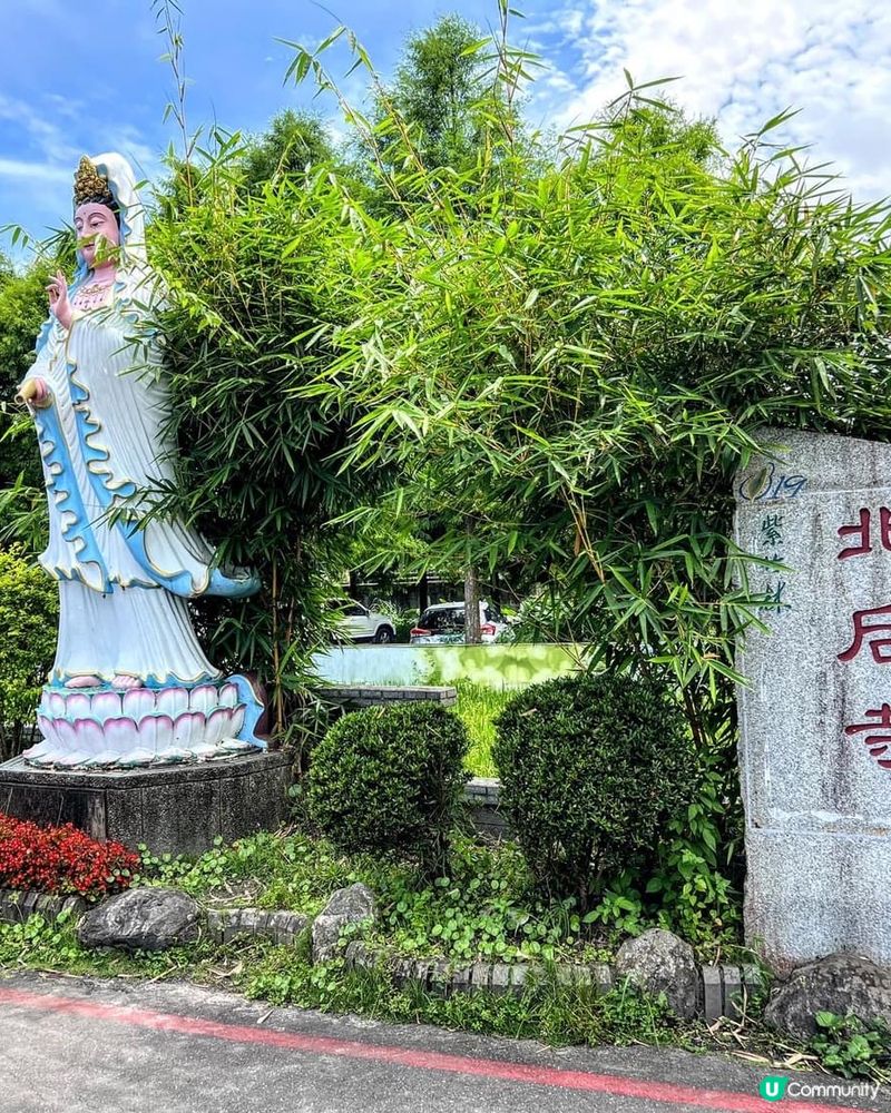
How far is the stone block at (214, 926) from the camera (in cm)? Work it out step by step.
Endpoints: (215, 909), (216, 942)
Real size ≈ 13.7 cm
Size in pixels = √((216 − 215)² + (942 − 909)²) = 33 px
Focal length ≈ 860 px
Distance = focal length × real size / size in pixels = 860 × 13.7 / 33 = 357.0 cm
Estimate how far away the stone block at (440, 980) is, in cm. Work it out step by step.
Endpoints: (439, 960), (441, 995)
Real size ≈ 12.3 cm
Size in pixels = √((441 − 439)² + (995 − 960)²) = 35 px
Distance = focal length × real size / size in pixels = 860 × 12.3 / 35 = 302.2 cm
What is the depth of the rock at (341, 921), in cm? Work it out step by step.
Endpoints: (311, 950), (374, 895)
Real size ≈ 32.1 cm
Size in pixels = √((374 − 311)² + (950 − 895)²) = 84 px
Distance = focal length × real size / size in pixels = 860 × 32.1 / 84 = 328.6 cm
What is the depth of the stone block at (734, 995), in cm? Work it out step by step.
Endpoints: (732, 966), (733, 1017)
Real size ≈ 16.8 cm
Size in pixels = √((733 − 732)² + (1017 − 966)²) = 51 px
Distance = focal length × real size / size in pixels = 860 × 16.8 / 51 = 283.3 cm
